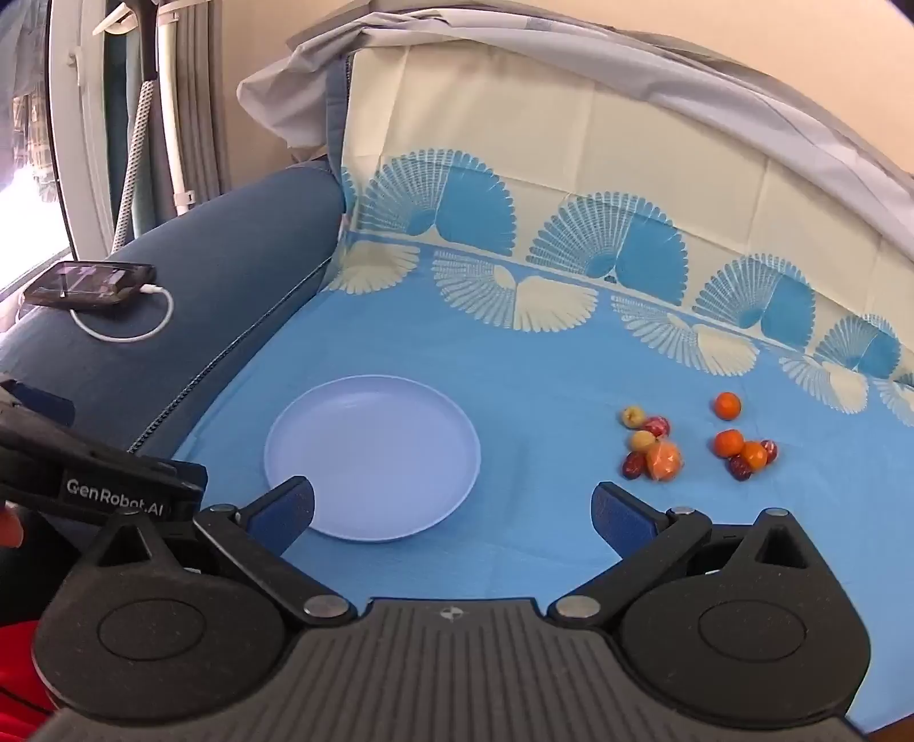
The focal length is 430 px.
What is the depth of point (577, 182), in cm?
60.5
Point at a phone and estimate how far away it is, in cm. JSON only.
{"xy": [93, 284], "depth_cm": 28.4}
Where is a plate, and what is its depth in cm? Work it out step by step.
Pixel: (388, 454)
Edge pixels: (264, 458), (480, 458)
Apparent span = 480 - 264 = 216 px
True span: about 19.6 cm
Depth = focal length * true span / apparent span = 430 * 19.6 / 216 = 39.0 cm
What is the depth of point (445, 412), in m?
0.431
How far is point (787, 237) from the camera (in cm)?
54.7
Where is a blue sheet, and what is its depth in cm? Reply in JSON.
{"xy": [544, 398], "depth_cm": 48.9}
